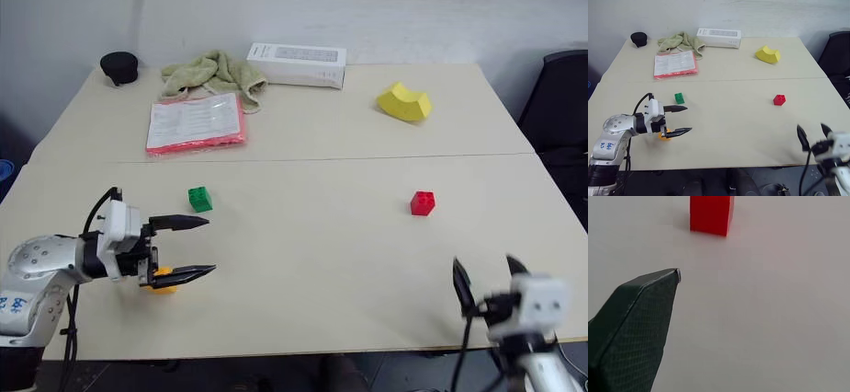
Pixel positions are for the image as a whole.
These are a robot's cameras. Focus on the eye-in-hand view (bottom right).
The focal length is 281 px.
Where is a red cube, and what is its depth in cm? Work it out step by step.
Pixel: (712, 205)
Endpoints: (690, 201), (731, 207)
Size in pixels = sqrt((731 - 690)^2 + (207 - 201)^2) = 41 px
Real size ≈ 3.3 cm
Depth = focal length * real size / size in pixels = 281 * 3.3 / 41 = 22.6 cm
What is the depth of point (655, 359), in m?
0.079
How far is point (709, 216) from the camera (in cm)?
22.5
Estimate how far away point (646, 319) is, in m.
0.072
